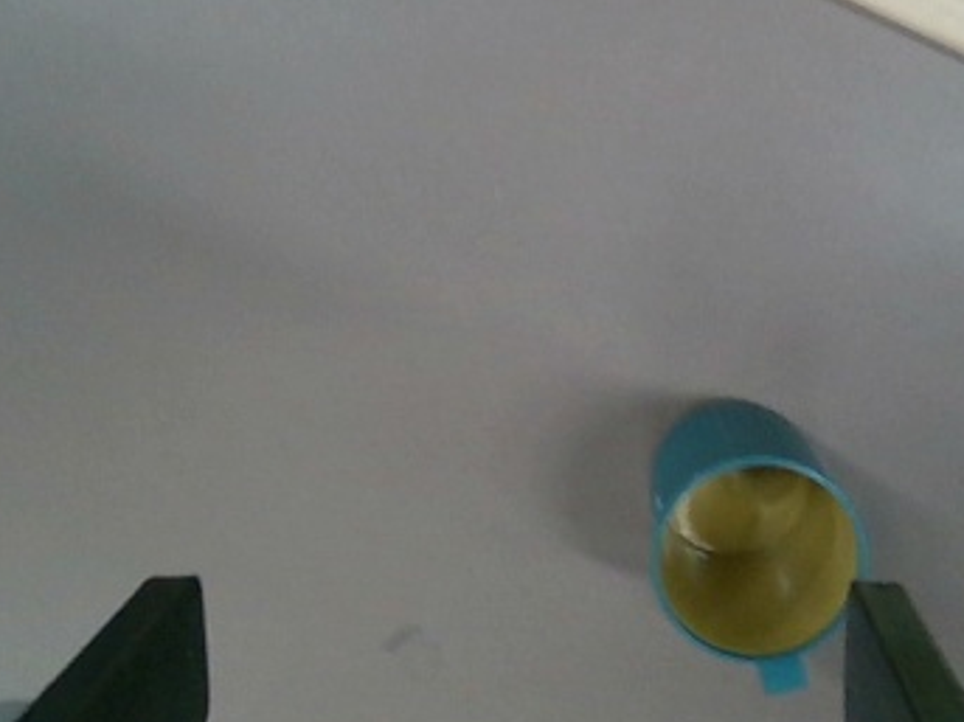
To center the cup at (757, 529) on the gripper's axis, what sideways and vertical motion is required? 8.3 centimetres to the right / 9.9 centimetres down
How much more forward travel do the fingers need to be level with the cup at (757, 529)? approx. 31.6 centimetres
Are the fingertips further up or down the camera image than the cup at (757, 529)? down
